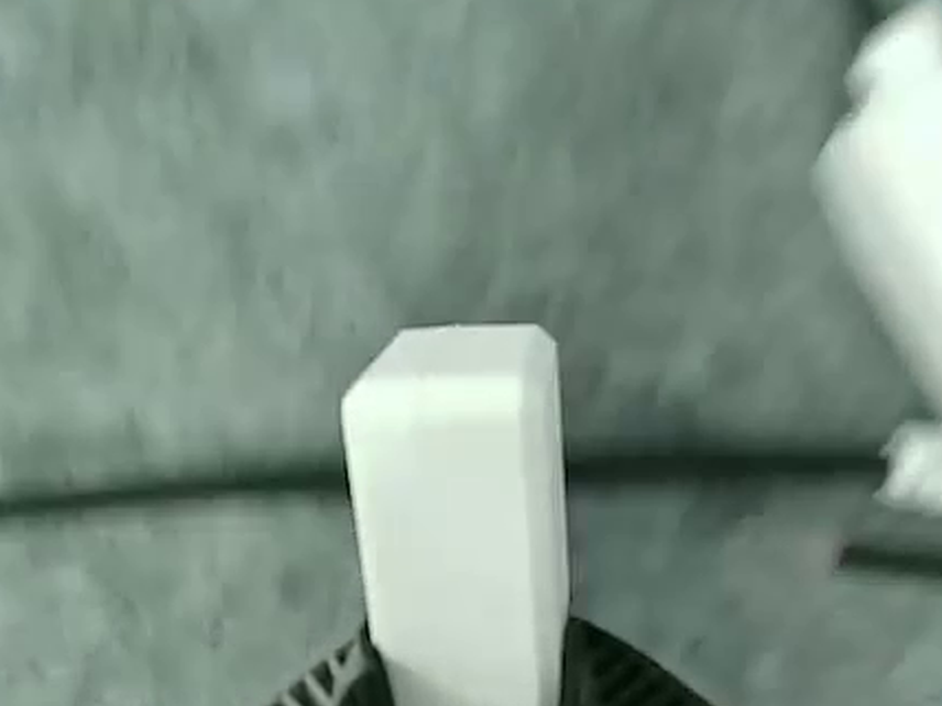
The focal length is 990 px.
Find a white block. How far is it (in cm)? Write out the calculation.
Location: (456, 531)
Edges: (360, 566), (567, 555)
Apparent span = √((567 − 360)² + (566 − 555)²) = 207 px
Actual span ≈ 2.4 cm
Depth = focal length × actual span / apparent span = 990 × 2.4 / 207 = 11.5 cm
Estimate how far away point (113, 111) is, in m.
0.135
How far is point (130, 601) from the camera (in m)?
0.142
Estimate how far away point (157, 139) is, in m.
0.136
